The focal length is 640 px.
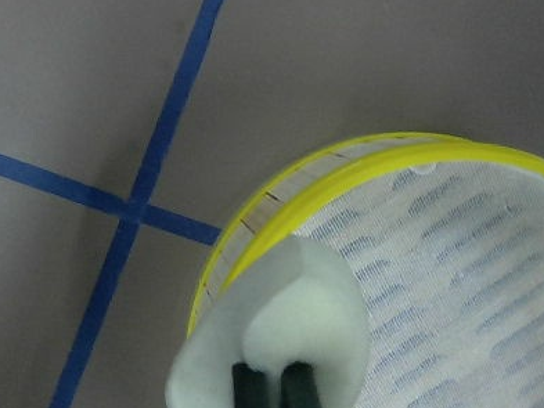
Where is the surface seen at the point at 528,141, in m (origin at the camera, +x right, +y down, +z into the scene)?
(0.135, -0.033, 0.348)

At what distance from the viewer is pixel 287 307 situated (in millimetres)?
163

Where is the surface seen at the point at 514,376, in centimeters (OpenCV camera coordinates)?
(12.2, 8.7, 33.9)

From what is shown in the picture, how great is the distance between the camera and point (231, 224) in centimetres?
31.2

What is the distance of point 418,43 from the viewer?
12.91 inches

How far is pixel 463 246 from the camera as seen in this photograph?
0.321 meters

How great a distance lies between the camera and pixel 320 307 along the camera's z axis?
0.165 m

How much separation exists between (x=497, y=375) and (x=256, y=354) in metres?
0.217

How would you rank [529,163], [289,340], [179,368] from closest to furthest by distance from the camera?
[289,340] → [179,368] → [529,163]

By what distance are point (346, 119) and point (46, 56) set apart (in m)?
0.150

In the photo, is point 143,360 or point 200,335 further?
point 143,360

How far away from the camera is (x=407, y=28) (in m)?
0.326

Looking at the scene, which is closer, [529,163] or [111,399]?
[529,163]

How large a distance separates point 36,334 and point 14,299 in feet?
0.067

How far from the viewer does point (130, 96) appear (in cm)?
30.2

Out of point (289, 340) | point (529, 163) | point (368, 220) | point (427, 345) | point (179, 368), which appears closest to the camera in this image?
point (289, 340)

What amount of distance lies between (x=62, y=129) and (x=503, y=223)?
218 millimetres

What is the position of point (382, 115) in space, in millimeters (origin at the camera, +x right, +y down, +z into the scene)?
(56, -45, 329)

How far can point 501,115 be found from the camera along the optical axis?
34.2 cm

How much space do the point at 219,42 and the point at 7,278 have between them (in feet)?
0.504

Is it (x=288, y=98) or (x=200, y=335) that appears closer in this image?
(x=200, y=335)

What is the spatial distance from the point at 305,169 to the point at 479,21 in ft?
0.401

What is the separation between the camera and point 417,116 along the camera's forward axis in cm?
33.3
